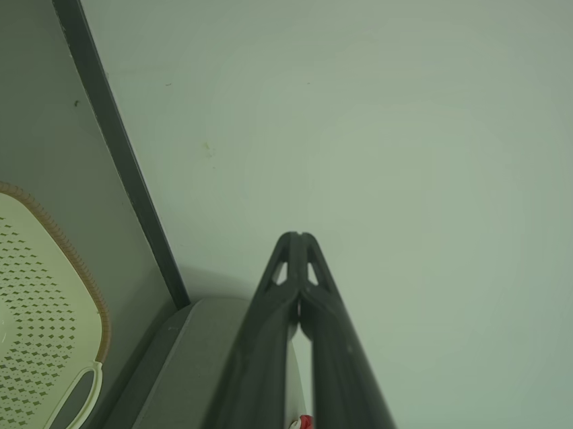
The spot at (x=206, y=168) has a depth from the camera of 66.0 cm.
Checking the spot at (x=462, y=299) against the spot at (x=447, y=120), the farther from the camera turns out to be the spot at (x=462, y=299).
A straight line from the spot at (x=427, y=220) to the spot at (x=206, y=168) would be 45.1 cm long.
